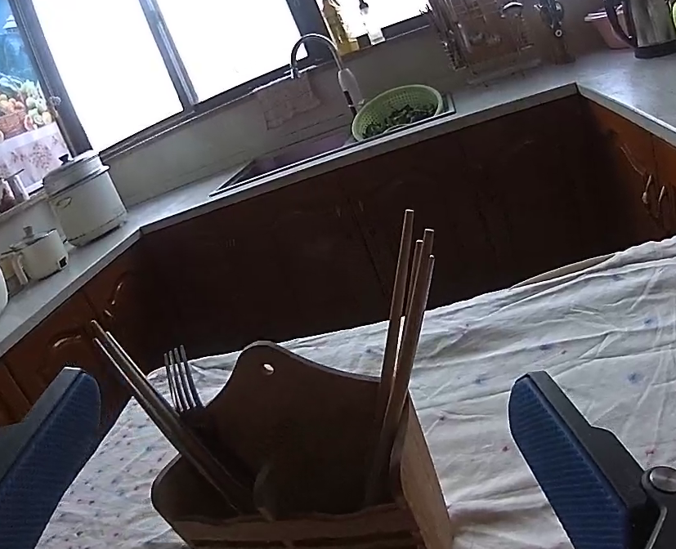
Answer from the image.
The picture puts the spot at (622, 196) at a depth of 1.05 m.
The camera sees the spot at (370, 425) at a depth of 0.27 m.
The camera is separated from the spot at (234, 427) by 0.29 m.
